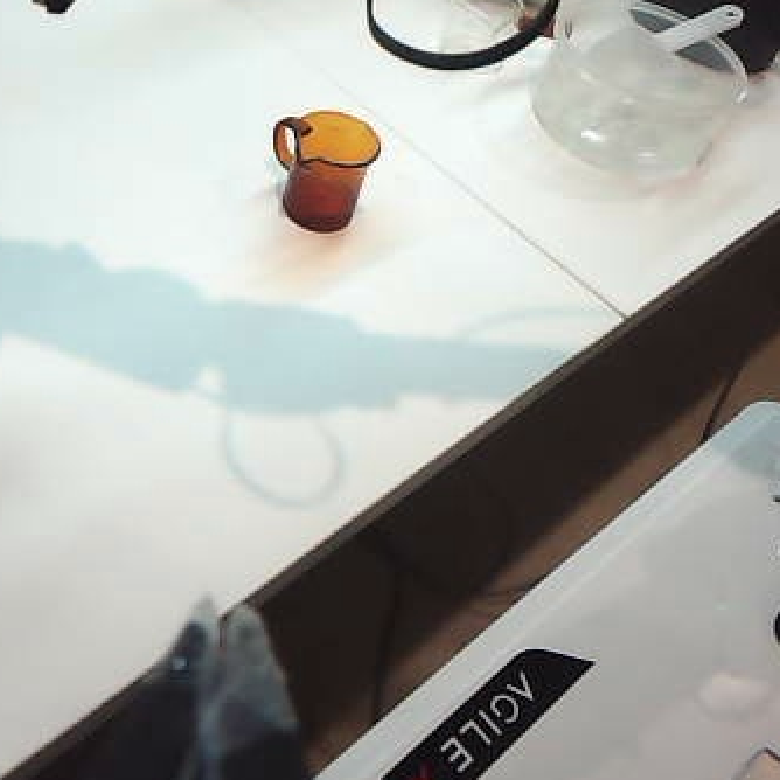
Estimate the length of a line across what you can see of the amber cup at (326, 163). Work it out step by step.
Physical span ≈ 8.0 cm
Edge pixels: (326, 110), (326, 230)
Span in pixels = 230 - 110 = 120 px
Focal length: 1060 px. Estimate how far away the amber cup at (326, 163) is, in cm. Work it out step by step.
Distance from the camera = focal length · physical span / span in pixels = 1060 · 8.0 / 120 = 70.7 cm
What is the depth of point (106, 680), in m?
0.474
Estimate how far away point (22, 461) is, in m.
0.543
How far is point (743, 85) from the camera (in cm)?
87.0
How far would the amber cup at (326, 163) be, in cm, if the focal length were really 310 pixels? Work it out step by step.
Distance from the camera = focal length · physical span / span in pixels = 310 · 8.0 / 120 = 20.7 cm
